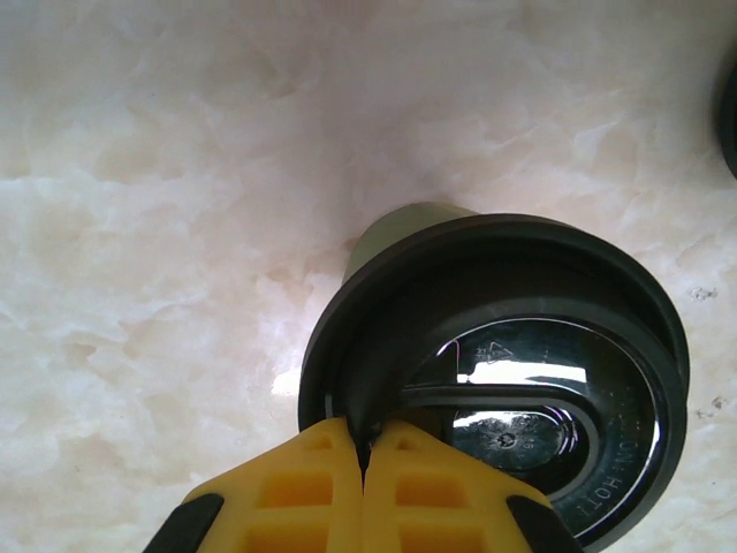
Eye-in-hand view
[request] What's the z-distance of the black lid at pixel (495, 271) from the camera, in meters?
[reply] 0.085
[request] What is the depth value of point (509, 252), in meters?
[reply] 0.090
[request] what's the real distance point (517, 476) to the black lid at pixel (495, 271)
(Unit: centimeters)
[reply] 5.2
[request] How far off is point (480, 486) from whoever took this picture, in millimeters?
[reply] 66
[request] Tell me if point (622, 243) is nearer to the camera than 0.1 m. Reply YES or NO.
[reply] NO
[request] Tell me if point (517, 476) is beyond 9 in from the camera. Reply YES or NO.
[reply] NO
